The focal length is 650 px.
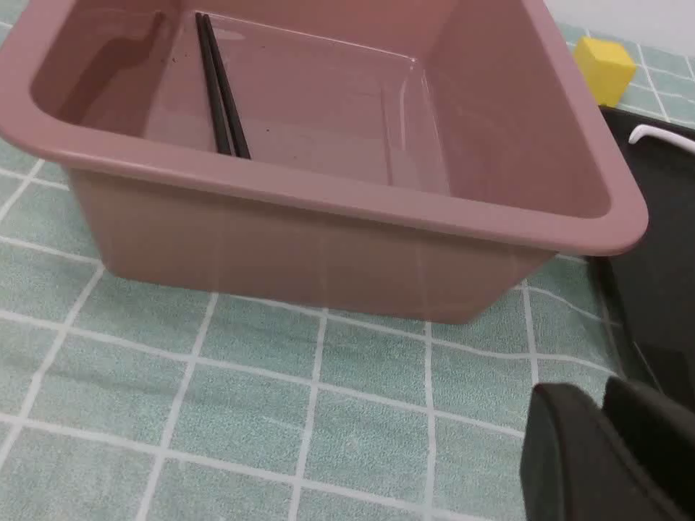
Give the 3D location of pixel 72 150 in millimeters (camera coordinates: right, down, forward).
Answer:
(-77, -31, 182)

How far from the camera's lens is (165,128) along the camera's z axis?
1.102 feet

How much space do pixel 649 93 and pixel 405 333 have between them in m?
0.362

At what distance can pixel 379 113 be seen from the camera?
0.397 metres

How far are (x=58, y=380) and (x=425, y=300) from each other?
142 millimetres

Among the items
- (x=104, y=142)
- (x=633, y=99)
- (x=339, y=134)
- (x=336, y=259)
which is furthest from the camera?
(x=633, y=99)

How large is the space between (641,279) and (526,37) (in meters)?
0.132

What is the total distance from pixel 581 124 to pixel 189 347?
0.181 meters

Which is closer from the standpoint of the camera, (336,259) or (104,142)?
(104,142)

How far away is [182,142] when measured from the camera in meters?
0.331

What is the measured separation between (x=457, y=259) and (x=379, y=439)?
0.238ft

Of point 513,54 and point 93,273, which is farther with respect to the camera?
point 513,54

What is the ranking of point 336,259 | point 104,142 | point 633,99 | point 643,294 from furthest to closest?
point 633,99 > point 643,294 > point 336,259 > point 104,142

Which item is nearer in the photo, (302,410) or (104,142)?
(104,142)

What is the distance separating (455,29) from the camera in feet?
1.377

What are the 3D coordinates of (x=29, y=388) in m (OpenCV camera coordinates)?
(-0.108, 0.043, 0.221)

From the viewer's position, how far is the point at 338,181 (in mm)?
202

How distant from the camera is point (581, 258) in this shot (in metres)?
0.344

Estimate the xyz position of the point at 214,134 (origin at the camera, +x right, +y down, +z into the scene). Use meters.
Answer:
(-0.070, -0.066, 0.342)

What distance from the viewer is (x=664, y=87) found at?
539 millimetres

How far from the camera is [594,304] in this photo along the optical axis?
0.322 m

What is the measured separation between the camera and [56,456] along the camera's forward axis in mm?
207

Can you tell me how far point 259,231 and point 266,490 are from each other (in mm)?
87
